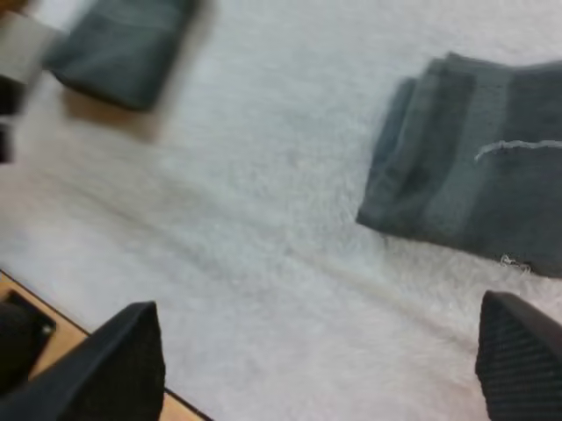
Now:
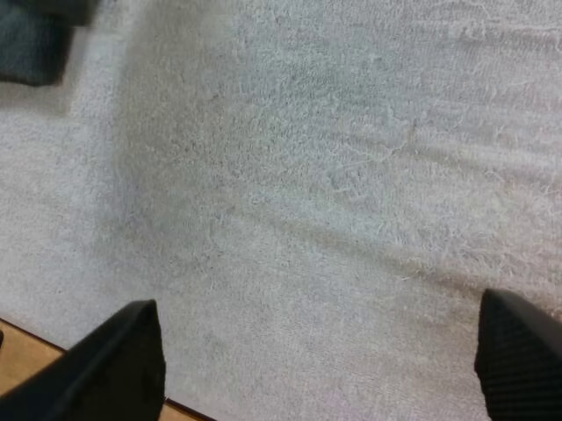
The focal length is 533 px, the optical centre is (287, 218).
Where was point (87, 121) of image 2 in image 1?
[173, 152]
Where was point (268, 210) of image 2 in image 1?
[321, 256]
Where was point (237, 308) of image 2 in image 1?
[278, 339]
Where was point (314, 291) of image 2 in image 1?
[352, 336]
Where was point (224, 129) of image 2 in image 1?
[293, 179]
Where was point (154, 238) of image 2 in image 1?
[212, 263]
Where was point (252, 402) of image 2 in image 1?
out of view
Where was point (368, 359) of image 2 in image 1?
[393, 407]
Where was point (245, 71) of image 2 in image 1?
[321, 133]
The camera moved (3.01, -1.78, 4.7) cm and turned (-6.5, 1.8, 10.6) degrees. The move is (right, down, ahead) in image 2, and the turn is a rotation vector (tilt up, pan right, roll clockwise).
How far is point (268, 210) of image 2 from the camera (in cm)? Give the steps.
In image 1: (321, 256)
Lens distortion: small
Corrected for the turn = (321, 256) rotated by (6.5, -1.8, -10.6) degrees = (305, 190)
Disparity in x = 305 - 268 = 37 px
Pixels from centre = 305 - 287 = 18 px
Depth = (focal length × move right - pixels from centre × move ahead) / disparity = (533 × 3.01 - 18 × 4.7) / 37 = (1604.33 - 84.6) / 37 = 1519.73 / 37 = 41.1 cm
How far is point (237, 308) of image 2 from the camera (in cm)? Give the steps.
In image 1: (278, 339)
Lens distortion: small
Corrected for the turn = (278, 339) rotated by (6.5, -1.8, -10.6) degrees = (278, 278)
Disparity in x = 278 - 237 = 41 px
Pixels from centre = 278 - 287 = -9 px
Depth = (focal length × move right - pixels from centre × move ahead) / disparity = (533 × 3.01 - (-9) × 4.7) / 41 = (1604.33 - (-42.3)) / 41 = 1646.63 / 41 = 40.2 cm
